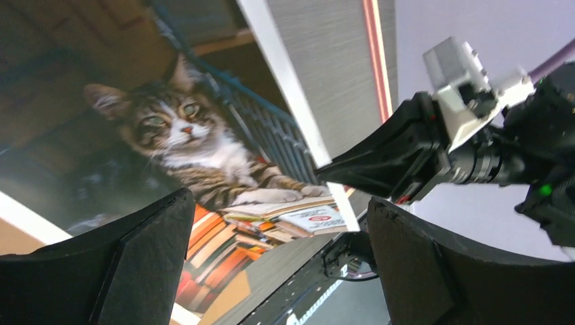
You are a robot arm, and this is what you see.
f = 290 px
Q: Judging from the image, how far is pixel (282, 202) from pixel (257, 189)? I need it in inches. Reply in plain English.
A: Pixel (282, 202) and pixel (257, 189) sit about 1.5 inches from each other.
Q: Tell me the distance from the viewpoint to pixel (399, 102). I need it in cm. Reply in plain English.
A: The camera is separated from pixel (399, 102) by 75.4 centimeters.
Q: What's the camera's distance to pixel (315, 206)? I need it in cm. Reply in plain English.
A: Looking through the camera, pixel (315, 206) is about 35.6 centimeters away.
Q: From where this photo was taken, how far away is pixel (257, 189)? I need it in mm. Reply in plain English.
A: Pixel (257, 189) appears at a camera distance of 335 millimeters.
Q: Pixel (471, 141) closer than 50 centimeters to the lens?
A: yes
